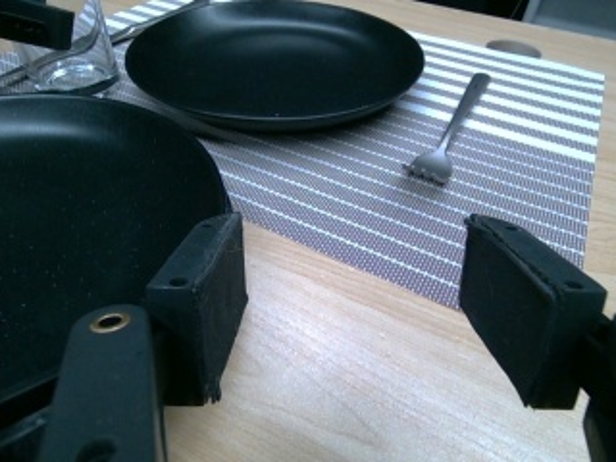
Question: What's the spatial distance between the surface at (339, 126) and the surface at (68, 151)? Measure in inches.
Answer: 6.3 inches.

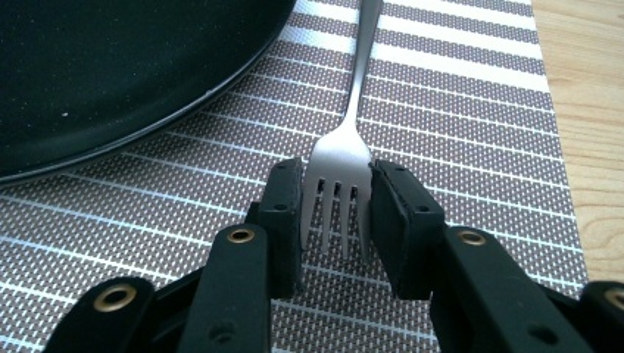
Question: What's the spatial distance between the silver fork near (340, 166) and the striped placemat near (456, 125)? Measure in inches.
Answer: 2.6 inches.

